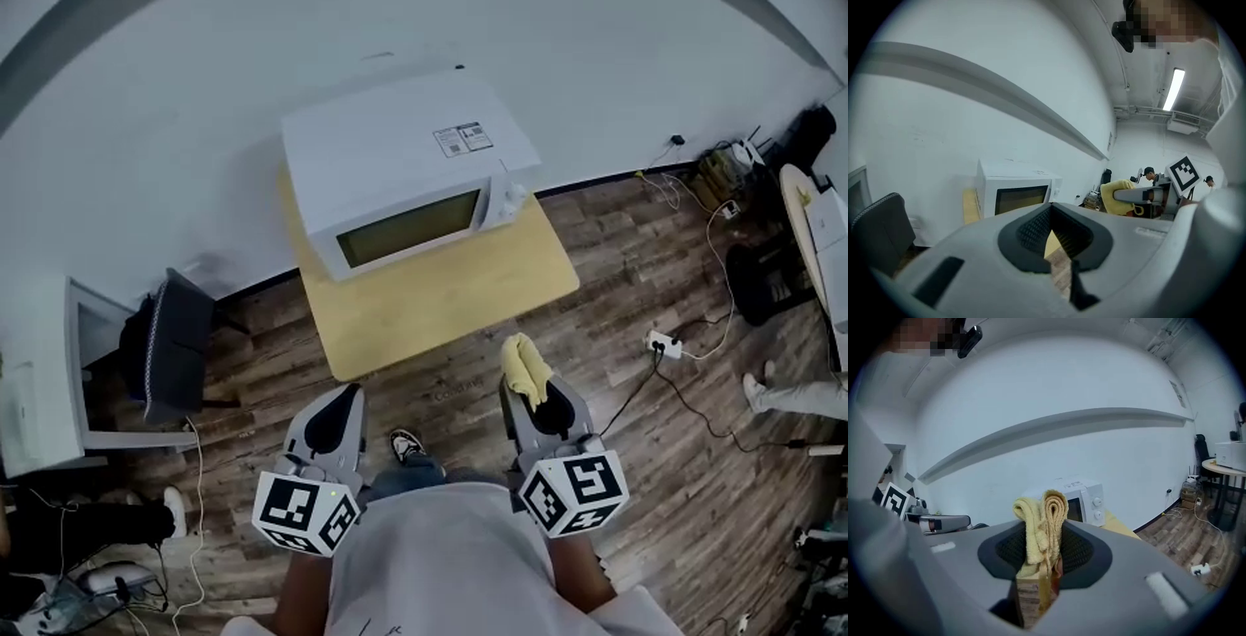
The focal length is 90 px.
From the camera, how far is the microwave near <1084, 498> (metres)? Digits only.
0.400
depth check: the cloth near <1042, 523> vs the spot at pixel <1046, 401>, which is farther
spot at pixel <1046, 401>
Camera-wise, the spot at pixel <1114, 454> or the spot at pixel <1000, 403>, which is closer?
spot at pixel <1000, 403>
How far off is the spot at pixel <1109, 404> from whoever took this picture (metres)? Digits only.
0.590
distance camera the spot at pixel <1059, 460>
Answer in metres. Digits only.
0.826
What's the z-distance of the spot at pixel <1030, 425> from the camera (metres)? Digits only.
0.738
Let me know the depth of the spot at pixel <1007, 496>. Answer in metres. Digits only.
0.882
